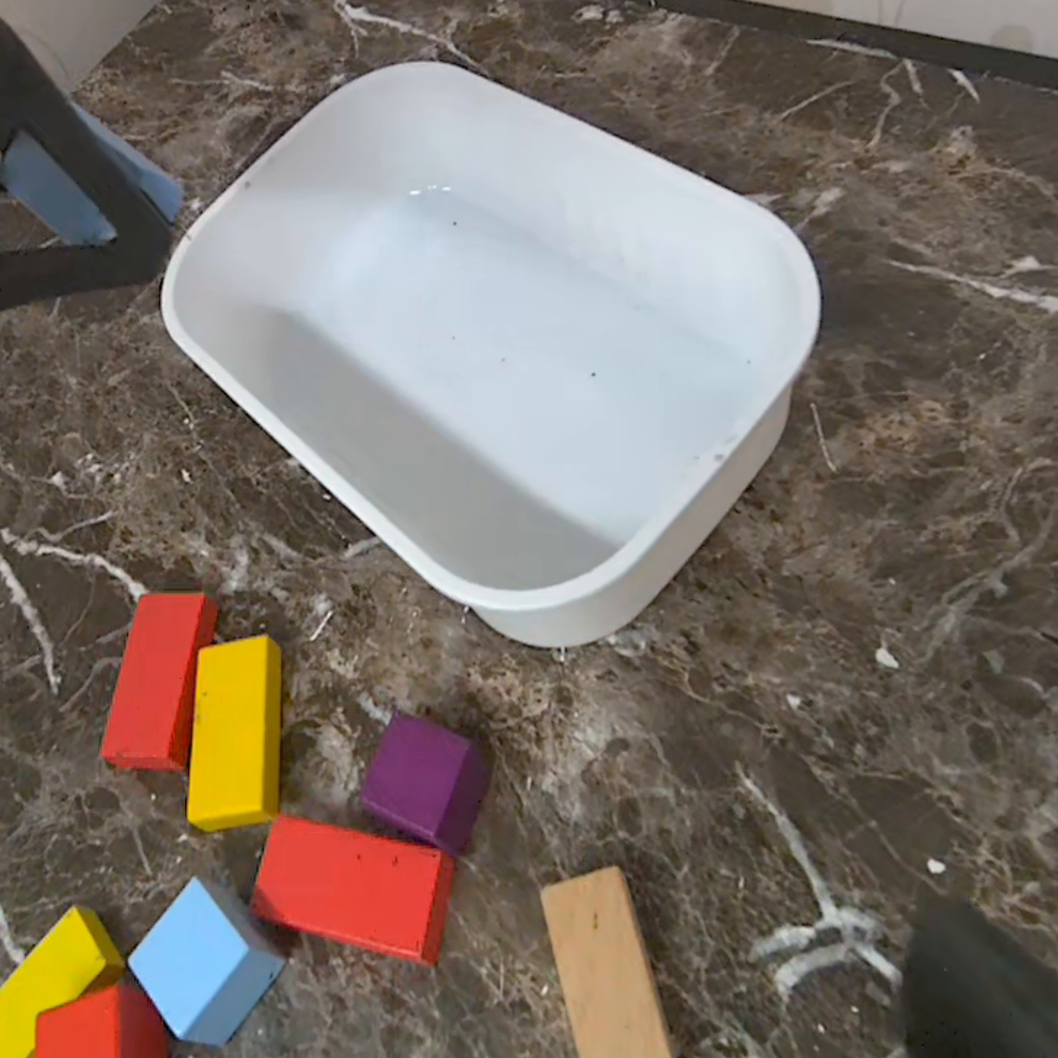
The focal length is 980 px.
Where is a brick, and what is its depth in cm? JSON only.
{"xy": [362, 889], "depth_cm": 30.7}
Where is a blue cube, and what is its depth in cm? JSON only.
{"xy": [207, 968], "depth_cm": 29.5}
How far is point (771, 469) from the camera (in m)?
0.354
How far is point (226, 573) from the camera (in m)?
0.405
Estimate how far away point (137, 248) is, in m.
0.247
